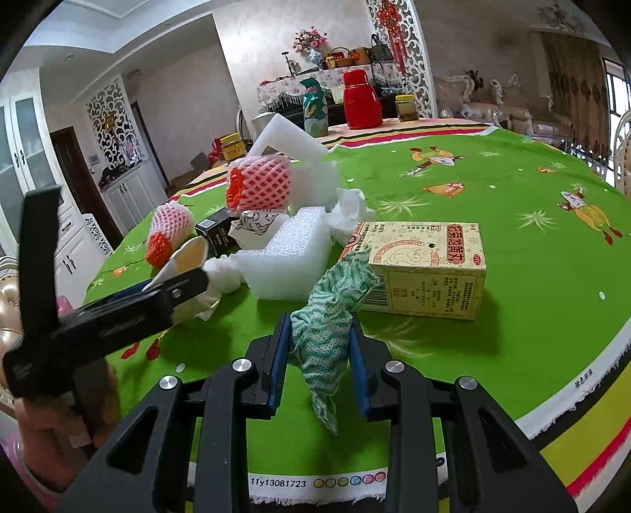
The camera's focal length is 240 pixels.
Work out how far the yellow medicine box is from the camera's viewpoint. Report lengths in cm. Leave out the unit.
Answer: 13.5
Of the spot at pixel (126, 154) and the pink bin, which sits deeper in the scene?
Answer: not in the image
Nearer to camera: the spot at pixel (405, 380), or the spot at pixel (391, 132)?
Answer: spot at pixel (405, 380)
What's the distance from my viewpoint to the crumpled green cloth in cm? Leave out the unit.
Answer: 11.2
